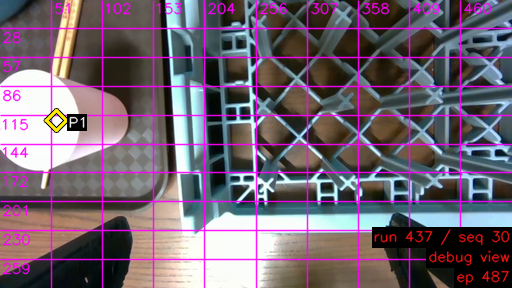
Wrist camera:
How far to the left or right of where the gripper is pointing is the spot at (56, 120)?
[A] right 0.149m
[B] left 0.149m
B
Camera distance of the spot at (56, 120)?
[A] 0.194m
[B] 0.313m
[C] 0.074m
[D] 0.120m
A
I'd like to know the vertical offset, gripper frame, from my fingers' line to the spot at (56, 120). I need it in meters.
up 0.006m
